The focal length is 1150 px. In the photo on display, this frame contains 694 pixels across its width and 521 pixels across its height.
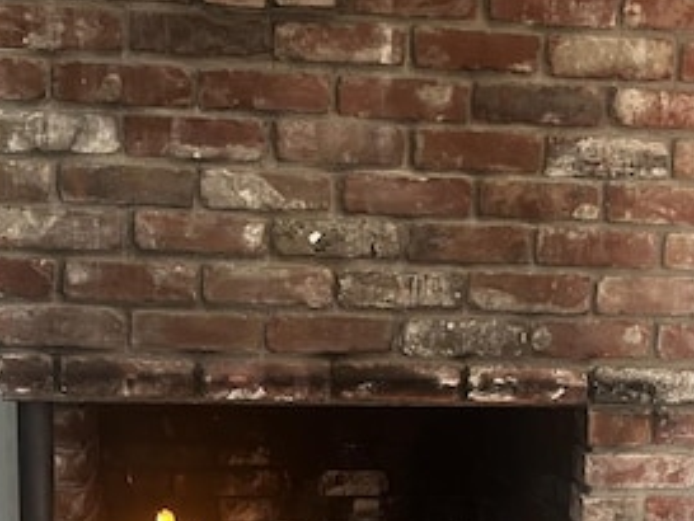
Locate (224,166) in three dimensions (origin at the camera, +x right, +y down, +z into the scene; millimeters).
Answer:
(-188, -144, 1874)

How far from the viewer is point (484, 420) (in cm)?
252

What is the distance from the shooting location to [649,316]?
1920mm

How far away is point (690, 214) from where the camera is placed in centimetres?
191

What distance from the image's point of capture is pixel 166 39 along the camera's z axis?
1861 mm

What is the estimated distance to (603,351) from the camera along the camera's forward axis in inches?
75.6

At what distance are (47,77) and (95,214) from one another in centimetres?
22

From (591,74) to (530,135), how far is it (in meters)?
0.14

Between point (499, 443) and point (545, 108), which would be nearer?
point (545, 108)

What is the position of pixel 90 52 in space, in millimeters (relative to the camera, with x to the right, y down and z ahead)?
(-386, -312, 1863)

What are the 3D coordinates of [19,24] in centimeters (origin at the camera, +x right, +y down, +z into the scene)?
(-49, -35, 186)

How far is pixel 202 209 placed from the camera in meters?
1.88

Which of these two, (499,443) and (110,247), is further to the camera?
(499,443)

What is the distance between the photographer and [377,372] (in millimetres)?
1893

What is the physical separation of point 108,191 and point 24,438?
0.45 metres

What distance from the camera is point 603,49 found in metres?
1.88

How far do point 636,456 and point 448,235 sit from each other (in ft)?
1.68

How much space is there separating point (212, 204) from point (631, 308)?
27.9 inches

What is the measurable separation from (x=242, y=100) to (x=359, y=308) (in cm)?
37

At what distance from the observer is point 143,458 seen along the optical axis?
2.53 metres
